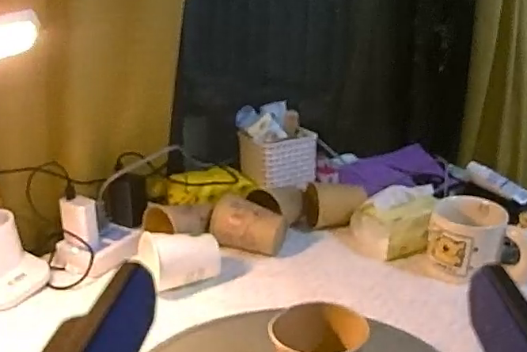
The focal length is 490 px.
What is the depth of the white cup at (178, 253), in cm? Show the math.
Physical span ≈ 6.0 cm
Edge pixels: (178, 287), (179, 234)
Span in pixels = √((179 − 178)² + (287 − 234)²) = 53 px
Depth = focal length × physical span ÷ span in pixels = 490 × 6.0 ÷ 53 = 55.5 cm
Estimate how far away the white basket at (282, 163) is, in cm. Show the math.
Physical span ≈ 12.2 cm
Edge pixels: (240, 160), (316, 156)
Span in pixels = √((316 − 240)² + (160 − 156)²) = 76 px
Depth = focal length × physical span ÷ span in pixels = 490 × 12.2 ÷ 76 = 78.7 cm
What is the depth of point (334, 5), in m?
1.253
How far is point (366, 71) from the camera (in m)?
1.436
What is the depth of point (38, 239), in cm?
55.4
